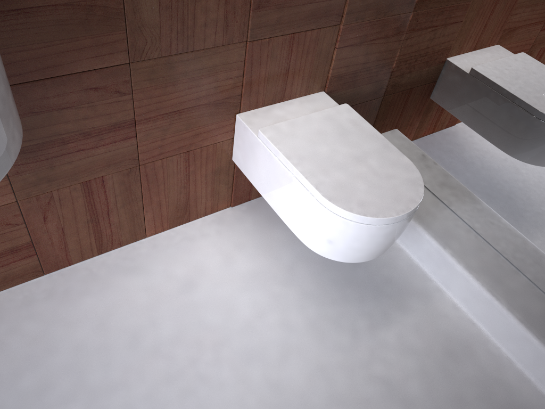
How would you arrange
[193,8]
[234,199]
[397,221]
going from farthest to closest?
1. [234,199]
2. [397,221]
3. [193,8]

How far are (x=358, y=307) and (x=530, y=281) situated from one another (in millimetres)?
538

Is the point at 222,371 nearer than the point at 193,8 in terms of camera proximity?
No

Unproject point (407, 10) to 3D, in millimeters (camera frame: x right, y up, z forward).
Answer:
(424, 610, 1484)

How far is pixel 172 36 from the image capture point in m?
1.10

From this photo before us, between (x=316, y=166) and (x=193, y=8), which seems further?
(x=316, y=166)

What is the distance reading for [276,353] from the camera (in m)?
1.33

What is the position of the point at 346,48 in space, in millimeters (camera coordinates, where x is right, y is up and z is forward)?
(226, 477, 1447)

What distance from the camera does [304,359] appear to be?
4.34 feet

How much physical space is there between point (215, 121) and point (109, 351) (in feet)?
2.29

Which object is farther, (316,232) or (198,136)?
(198,136)

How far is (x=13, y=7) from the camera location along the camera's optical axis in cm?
88

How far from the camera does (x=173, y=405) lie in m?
1.19

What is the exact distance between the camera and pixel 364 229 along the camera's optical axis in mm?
1155

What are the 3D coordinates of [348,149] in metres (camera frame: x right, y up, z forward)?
(0.21, 0.15, 1.30)

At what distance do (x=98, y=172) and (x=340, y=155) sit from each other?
0.65 m

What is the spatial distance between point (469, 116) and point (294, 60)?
0.57m

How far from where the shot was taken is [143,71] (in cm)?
112

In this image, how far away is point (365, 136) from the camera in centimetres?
135

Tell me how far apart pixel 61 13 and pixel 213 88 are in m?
0.43

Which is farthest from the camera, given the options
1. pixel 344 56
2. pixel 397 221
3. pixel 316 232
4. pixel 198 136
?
pixel 344 56

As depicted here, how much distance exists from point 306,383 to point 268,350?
0.45ft

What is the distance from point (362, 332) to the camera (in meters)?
1.41
